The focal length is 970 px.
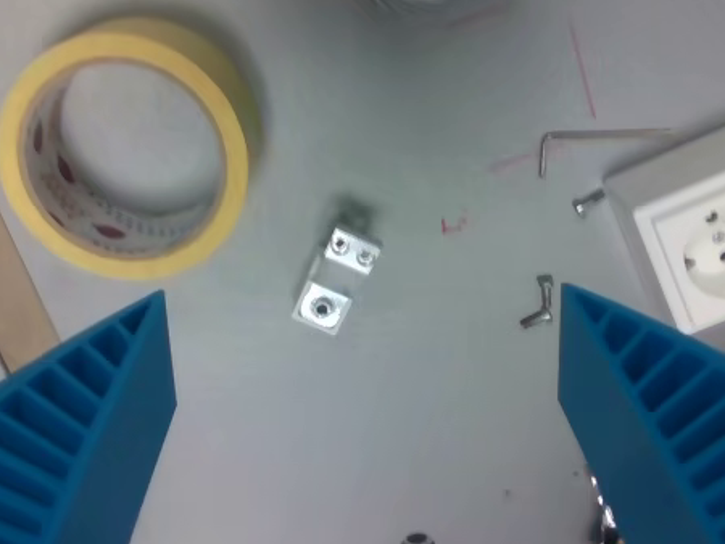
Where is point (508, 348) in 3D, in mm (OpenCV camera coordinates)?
(69, 36, 465)

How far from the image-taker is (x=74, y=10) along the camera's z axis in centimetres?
40.8

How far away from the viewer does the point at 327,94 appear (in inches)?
16.57

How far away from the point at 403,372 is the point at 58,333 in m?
0.166

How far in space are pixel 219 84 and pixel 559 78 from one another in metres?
0.147

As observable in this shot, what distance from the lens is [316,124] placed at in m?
0.426

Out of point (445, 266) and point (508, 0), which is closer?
point (508, 0)

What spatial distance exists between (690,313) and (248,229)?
7.66 inches

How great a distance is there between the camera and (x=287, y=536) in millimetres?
504

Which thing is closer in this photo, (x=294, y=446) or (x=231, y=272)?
(x=231, y=272)

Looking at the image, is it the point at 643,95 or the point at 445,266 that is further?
the point at 445,266

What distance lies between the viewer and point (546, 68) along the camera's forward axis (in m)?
0.416

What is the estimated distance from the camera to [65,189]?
1.362 feet

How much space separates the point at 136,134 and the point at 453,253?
152 mm

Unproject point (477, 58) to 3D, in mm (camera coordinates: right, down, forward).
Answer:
(49, -91, 415)

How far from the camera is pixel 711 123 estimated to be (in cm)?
42.5

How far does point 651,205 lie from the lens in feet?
1.284

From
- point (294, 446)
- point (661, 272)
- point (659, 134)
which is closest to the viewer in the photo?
point (661, 272)

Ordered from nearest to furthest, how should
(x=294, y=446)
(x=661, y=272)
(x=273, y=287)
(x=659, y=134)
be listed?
(x=661, y=272) → (x=659, y=134) → (x=273, y=287) → (x=294, y=446)

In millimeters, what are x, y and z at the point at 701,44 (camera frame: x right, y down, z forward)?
(143, -97, 413)

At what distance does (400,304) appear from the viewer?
0.457 m

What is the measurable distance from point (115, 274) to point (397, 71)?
0.480 feet

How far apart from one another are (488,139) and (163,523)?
255 mm
